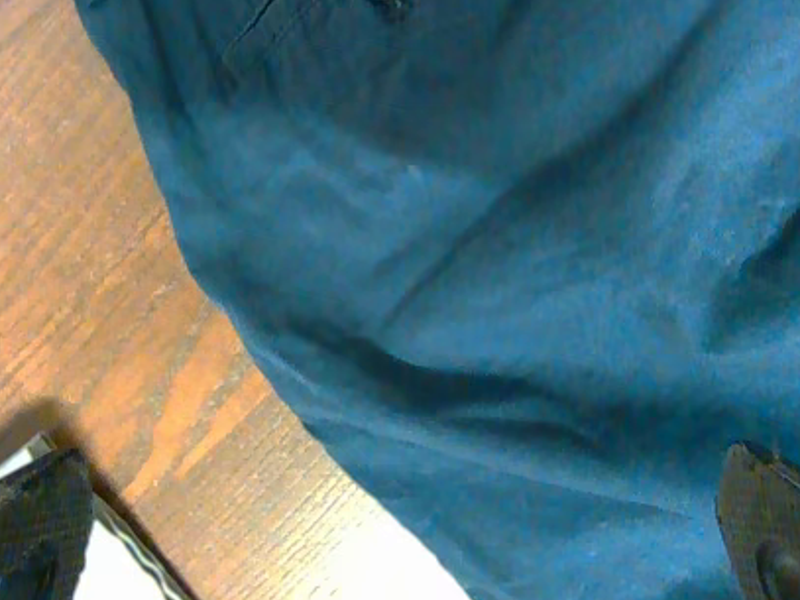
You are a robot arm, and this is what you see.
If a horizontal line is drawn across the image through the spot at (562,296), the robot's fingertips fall below it.
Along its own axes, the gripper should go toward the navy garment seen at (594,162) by 5.5 centimeters right and 2.2 centimeters up.
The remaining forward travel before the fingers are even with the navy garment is 10.6 centimeters.
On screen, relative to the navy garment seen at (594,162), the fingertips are lower.
